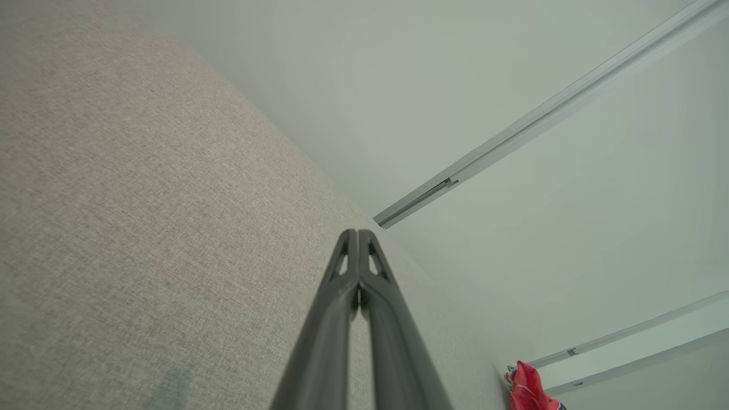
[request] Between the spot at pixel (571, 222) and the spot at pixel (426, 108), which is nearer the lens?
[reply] The spot at pixel (426, 108).
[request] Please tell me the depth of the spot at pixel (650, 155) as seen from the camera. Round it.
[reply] 71 centimeters.
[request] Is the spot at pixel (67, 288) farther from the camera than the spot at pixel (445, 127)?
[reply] No.
